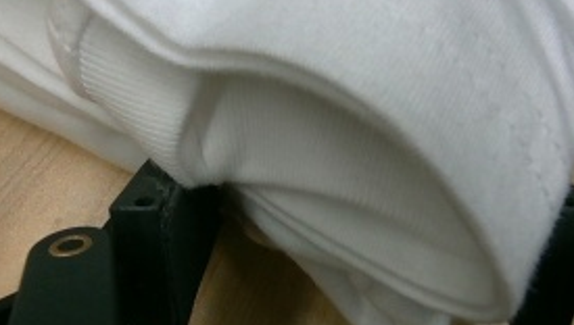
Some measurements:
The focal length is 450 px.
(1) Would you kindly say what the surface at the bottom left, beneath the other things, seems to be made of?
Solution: It seems to be made of wood, or something with a wood-like grain.
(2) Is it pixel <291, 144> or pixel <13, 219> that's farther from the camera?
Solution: Pixel <13, 219>
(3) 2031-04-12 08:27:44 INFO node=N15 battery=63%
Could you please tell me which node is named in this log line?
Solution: Node N15.
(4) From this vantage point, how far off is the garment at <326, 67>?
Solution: 5.4 centimeters
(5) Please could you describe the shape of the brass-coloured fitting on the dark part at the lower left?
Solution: It is ring-shaped, with a hole in the middle.
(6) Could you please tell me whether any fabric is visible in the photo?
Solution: Yes, there is white fabric in view.
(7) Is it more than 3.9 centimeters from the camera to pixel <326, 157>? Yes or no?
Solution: Yes
